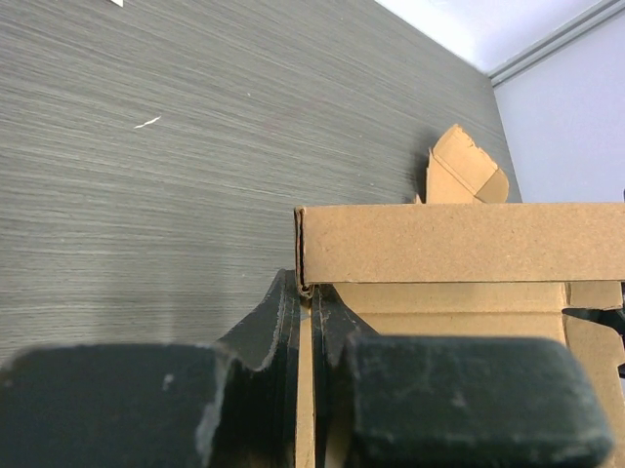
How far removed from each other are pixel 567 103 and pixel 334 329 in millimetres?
828

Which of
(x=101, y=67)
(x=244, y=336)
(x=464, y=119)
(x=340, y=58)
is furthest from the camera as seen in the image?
(x=464, y=119)

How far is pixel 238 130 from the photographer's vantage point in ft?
1.18

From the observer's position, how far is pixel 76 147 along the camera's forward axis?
26.9 cm

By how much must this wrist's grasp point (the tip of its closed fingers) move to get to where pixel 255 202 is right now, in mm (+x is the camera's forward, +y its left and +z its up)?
(200, 49, 49)

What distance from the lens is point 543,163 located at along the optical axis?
2.400 ft

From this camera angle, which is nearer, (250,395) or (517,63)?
(250,395)

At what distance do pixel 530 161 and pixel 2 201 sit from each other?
81.8cm

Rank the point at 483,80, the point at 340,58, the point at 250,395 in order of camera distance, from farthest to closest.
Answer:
the point at 483,80
the point at 340,58
the point at 250,395

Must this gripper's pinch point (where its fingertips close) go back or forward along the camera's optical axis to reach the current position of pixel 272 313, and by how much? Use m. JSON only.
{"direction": "back", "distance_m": 0.048}

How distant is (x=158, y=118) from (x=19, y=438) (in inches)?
12.75

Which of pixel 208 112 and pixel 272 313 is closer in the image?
pixel 272 313

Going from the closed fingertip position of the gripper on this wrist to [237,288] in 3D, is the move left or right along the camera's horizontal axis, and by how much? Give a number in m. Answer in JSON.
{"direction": "left", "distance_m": 0.059}

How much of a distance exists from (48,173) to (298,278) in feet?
0.76

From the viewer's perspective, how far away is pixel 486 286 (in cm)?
18.6

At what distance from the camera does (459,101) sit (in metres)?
0.68

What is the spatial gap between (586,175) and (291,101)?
57.2 cm

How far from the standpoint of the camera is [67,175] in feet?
0.85

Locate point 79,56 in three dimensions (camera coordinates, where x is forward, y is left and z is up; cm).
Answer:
(28.8, 17.8, 13.7)

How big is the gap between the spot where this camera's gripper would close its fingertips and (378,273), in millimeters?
48

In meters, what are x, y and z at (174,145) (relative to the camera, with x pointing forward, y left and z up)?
(0.316, 0.115, 0.075)

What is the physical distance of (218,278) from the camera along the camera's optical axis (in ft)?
1.00

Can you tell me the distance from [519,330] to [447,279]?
102 millimetres

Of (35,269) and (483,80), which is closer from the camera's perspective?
(35,269)

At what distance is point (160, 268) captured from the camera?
0.923 feet

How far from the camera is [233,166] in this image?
34.6 cm

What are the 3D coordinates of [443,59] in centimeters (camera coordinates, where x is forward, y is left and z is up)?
(69.2, -23.7, 32.1)
